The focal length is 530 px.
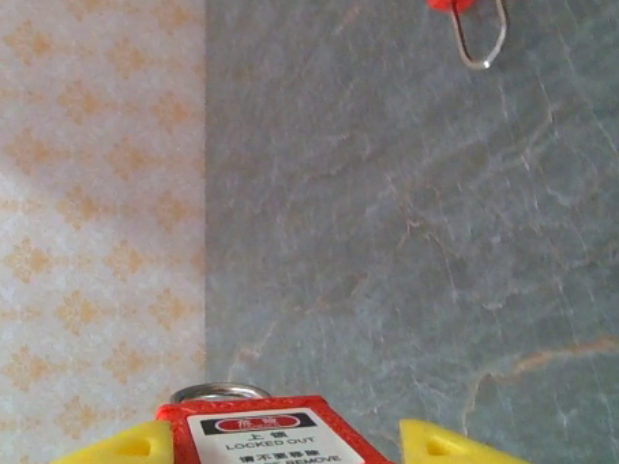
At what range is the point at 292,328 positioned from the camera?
45.4 centimetres

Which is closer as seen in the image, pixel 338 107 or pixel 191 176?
pixel 338 107

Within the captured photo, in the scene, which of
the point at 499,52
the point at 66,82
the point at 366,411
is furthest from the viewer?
the point at 66,82

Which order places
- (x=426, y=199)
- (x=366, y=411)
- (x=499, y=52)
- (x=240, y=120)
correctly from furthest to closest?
(x=240, y=120), (x=366, y=411), (x=426, y=199), (x=499, y=52)

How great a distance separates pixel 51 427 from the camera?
67.9 cm

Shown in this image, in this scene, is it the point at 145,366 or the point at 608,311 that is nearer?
the point at 608,311

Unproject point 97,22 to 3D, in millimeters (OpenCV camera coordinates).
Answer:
(-290, -286, 726)

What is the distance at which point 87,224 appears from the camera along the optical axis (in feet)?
2.33

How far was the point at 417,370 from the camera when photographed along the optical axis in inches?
11.87

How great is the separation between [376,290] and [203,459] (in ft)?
0.88

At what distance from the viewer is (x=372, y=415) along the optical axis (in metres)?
0.34

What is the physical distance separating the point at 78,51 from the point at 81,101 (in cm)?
6.8

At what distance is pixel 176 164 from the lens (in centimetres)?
76.6

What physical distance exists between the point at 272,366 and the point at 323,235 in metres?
0.16

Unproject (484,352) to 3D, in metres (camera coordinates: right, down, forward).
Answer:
(0.084, 0.058, 0.257)

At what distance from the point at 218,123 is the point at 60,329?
1.124 ft

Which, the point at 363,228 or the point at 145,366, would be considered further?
the point at 145,366

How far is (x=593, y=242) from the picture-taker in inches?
8.15

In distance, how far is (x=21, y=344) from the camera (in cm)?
66.8

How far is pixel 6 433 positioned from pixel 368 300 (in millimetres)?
564

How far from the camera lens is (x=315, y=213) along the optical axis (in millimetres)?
417

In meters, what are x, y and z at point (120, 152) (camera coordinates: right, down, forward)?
(-0.262, -0.110, 0.733)

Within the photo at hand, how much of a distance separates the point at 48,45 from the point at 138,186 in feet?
0.70
